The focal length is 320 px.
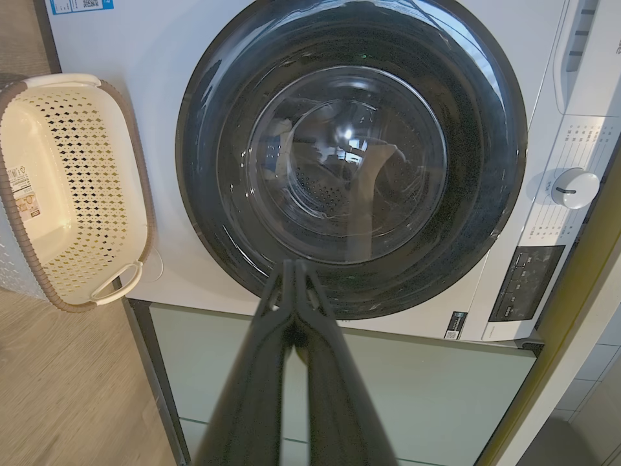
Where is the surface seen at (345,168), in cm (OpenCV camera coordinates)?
(5.2, -9.7, 47.9)

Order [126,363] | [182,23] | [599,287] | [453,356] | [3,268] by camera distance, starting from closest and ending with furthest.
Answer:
[3,268]
[182,23]
[599,287]
[453,356]
[126,363]

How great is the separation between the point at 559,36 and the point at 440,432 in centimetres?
72.0

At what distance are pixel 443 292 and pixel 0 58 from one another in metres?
0.737

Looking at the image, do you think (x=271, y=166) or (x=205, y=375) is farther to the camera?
(x=205, y=375)

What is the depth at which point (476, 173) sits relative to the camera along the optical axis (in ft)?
1.362

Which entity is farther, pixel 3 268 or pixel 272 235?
pixel 272 235

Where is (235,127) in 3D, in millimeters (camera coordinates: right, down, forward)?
(-106, -149, 439)

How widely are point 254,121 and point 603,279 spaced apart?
54.5cm

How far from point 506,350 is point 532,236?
0.708 feet

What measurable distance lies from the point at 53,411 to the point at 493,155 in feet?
2.627

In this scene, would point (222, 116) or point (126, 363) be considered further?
point (126, 363)

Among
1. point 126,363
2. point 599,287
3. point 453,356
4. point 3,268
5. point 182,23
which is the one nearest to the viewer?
point 3,268

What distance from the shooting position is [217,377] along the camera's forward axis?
2.361 ft

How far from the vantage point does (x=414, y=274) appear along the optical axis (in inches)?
18.94

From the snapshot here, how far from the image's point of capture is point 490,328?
54.0cm

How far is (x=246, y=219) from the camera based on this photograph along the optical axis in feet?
1.603

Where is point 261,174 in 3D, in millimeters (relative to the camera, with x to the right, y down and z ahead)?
(-77, -91, 490)

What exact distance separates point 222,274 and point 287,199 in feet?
0.644

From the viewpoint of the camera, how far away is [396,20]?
350 millimetres

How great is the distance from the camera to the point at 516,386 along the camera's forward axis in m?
0.578

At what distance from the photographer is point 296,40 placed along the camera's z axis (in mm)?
382

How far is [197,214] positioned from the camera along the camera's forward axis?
479 mm
